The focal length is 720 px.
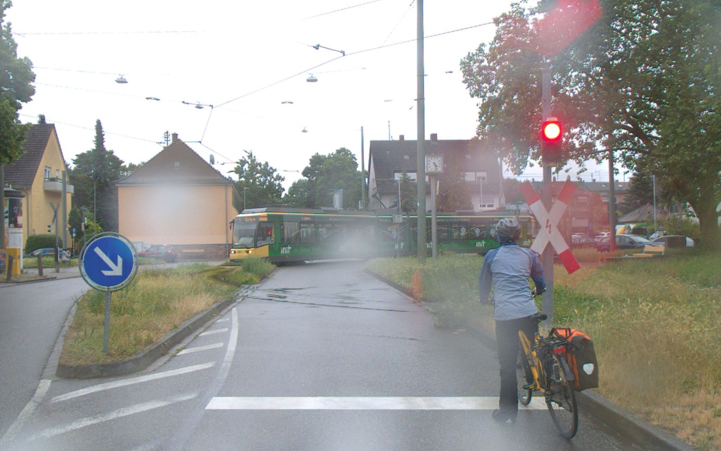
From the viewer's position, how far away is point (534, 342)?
6.15 m

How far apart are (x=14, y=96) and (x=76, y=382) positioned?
24.9 metres

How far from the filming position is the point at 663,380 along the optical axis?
6.60 m

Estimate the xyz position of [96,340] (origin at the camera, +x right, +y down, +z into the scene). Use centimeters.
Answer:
(-324, 135, 872)

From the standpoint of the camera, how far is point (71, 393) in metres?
8.11

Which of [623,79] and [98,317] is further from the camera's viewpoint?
[623,79]

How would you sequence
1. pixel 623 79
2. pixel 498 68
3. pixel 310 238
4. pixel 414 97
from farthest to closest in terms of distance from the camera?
pixel 310 238
pixel 623 79
pixel 414 97
pixel 498 68

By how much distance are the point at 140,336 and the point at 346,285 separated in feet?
46.8

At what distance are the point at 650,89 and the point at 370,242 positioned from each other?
66.5ft

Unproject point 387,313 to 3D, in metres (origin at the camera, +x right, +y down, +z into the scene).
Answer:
(0.53, 1.62, 13.85)

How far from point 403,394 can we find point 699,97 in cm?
2591

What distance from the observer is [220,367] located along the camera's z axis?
28.2ft

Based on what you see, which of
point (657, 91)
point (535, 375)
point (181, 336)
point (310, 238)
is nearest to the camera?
point (535, 375)

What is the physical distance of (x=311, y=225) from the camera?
43949mm

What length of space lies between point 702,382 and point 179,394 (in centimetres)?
570

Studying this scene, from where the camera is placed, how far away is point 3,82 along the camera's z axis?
30.2 metres

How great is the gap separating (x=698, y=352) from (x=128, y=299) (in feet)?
30.9

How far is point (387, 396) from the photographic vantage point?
6.92 metres

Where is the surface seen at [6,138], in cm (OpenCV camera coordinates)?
(-1392, -324, 2800)

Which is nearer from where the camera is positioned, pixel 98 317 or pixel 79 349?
pixel 79 349

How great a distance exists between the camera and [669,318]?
8899 mm

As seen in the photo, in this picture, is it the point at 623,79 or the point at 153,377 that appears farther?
the point at 623,79

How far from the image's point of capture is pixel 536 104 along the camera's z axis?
33972mm
